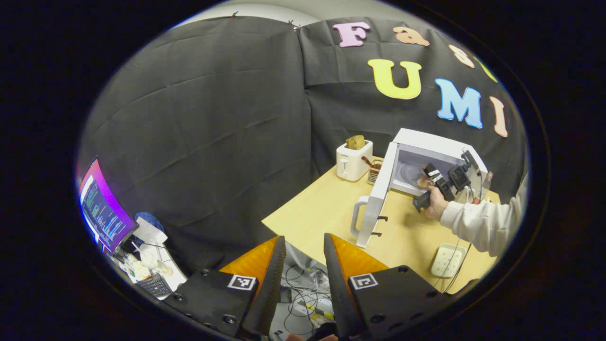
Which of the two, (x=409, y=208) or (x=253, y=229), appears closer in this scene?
(x=409, y=208)

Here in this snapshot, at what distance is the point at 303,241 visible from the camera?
0.47 meters

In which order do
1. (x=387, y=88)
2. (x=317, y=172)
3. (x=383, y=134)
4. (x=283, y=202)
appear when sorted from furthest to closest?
(x=317, y=172)
(x=283, y=202)
(x=383, y=134)
(x=387, y=88)

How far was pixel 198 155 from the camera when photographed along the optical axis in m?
0.62

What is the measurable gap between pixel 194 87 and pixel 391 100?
1125 millimetres

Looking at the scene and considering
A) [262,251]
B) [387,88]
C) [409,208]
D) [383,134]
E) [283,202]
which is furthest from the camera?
[283,202]

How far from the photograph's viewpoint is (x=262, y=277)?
7.2 cm

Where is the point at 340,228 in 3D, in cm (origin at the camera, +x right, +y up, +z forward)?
(13.2, -22.7, 50.6)

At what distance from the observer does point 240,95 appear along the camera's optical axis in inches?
26.32

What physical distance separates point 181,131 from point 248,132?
0.39 metres

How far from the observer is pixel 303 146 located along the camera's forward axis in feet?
3.61

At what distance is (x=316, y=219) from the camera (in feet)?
1.84

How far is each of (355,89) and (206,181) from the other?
43.58 inches

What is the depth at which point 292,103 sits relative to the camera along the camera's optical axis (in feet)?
3.00

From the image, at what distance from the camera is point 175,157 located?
1.732 feet

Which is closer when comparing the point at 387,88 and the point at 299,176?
the point at 387,88

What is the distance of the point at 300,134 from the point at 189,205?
88.9cm

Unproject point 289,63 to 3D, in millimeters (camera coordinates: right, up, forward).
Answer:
(-99, 859, 776)

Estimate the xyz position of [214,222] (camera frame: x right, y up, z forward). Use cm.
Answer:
(-54.8, -34.0, 76.4)

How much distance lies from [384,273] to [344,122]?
1.07 meters

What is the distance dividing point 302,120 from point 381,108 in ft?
1.84

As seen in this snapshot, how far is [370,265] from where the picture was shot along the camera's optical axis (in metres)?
0.08

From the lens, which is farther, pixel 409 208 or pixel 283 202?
pixel 283 202
